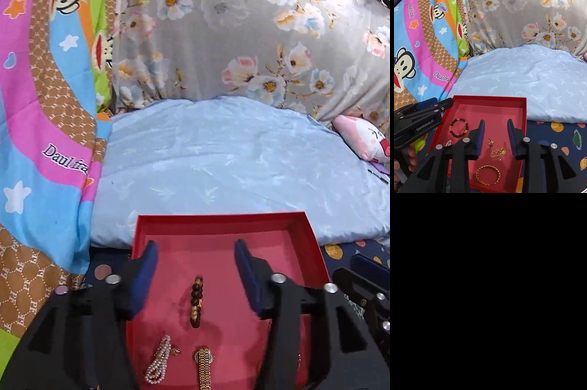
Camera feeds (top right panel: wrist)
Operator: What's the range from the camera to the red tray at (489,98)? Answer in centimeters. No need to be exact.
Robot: about 27 centimeters
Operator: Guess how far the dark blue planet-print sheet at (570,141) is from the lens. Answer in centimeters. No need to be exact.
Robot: about 17 centimeters
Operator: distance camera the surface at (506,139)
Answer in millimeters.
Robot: about 218 millimeters
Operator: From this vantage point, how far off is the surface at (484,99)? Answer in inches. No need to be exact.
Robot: about 11 inches
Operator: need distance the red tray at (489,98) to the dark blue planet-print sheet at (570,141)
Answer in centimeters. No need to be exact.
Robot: about 29 centimeters
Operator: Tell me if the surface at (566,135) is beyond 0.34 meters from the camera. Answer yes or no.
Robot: no
